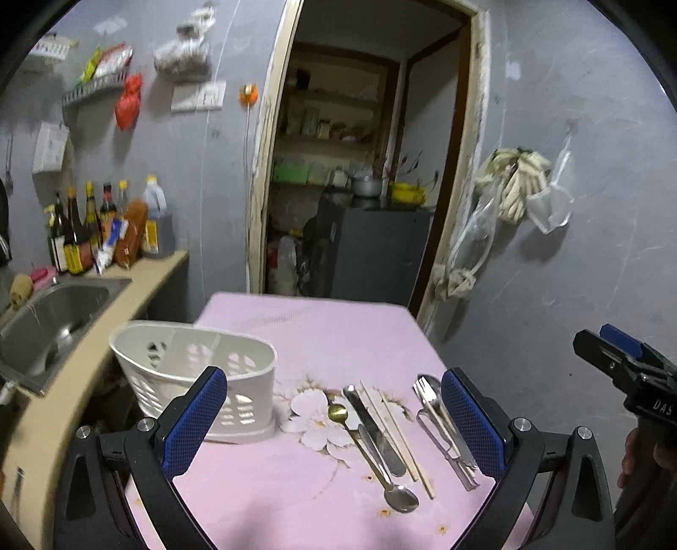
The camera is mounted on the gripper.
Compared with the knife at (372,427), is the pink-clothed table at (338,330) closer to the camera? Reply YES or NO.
NO

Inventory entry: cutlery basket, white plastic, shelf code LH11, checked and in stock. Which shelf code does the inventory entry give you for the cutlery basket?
Shelf code LH11

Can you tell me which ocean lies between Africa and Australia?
The Indian Ocean lies between Africa and Australia.

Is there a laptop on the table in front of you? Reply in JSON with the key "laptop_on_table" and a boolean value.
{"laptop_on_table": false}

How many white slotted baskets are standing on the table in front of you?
There is one white slotted basket on the table.

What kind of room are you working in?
A kitchen

